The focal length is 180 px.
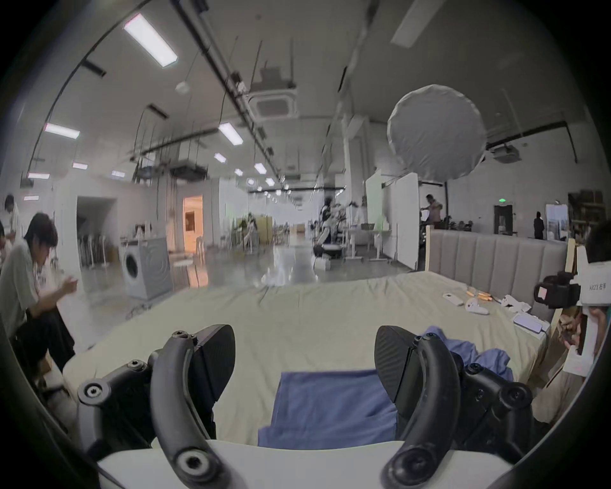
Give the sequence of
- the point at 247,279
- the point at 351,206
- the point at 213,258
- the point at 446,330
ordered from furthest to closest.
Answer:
the point at 351,206, the point at 213,258, the point at 247,279, the point at 446,330

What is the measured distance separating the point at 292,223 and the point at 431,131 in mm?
6793

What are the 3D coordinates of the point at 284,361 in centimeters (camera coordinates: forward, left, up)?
(48.5, 6.8, -36.1)

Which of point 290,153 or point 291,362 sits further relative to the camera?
point 290,153

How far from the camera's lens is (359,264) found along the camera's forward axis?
3814 mm

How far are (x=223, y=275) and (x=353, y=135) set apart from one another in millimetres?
5071

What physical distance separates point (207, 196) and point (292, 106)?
529.1 cm

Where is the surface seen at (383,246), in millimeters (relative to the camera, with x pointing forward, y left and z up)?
(4431, -2025, -41)

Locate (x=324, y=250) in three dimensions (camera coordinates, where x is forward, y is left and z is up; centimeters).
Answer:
(435.9, -44.1, -11.5)

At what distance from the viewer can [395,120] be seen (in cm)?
108.9

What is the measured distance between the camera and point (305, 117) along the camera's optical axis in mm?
5862

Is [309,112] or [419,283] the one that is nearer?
[419,283]

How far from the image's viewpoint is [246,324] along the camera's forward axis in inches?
27.91

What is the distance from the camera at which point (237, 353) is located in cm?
51.0

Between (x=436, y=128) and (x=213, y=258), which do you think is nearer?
(x=436, y=128)

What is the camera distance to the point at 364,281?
48.26 inches

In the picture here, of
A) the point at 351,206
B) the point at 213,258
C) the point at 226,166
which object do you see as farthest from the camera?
the point at 226,166

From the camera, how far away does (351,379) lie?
385 millimetres

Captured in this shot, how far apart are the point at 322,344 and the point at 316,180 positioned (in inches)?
320.74

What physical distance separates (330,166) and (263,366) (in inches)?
317.27

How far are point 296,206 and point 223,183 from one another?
325.5 centimetres

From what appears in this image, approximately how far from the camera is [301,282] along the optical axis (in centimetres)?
282.2

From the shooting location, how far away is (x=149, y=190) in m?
5.41
